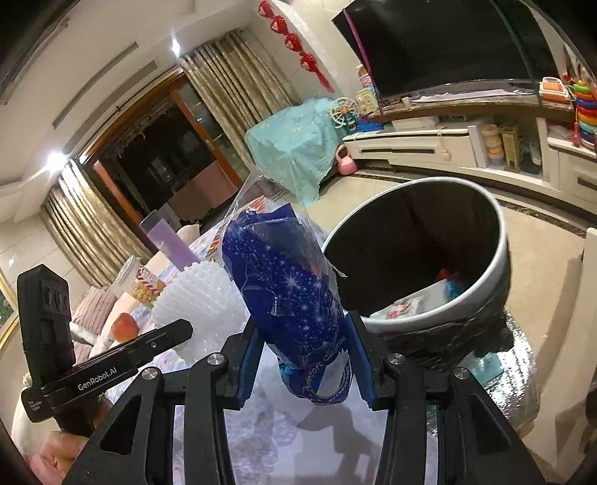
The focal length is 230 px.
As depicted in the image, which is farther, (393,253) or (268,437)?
(393,253)

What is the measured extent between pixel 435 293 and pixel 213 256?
0.413 metres

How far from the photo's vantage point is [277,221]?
0.285ft

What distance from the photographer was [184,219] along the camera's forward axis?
3479 mm

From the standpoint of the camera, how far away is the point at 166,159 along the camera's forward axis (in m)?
2.818

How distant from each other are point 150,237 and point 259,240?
525 mm

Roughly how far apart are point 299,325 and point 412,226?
0.805ft

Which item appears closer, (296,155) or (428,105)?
(428,105)

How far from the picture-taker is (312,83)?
1828mm

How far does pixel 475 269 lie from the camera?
0.724 feet

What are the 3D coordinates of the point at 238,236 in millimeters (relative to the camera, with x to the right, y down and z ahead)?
(-25, -7, 86)

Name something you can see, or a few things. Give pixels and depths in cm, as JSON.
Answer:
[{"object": "bin", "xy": [500, 239], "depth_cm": 12.0}, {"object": "blue bag", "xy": [295, 299], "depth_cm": 8.9}]

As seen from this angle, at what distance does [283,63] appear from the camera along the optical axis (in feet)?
6.341

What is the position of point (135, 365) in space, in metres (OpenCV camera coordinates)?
(-0.102, 0.066, 0.099)

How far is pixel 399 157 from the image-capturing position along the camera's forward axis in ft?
4.102

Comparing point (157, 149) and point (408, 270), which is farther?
point (157, 149)

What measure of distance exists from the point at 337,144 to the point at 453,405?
6.348ft

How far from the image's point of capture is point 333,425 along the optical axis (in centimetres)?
12.7
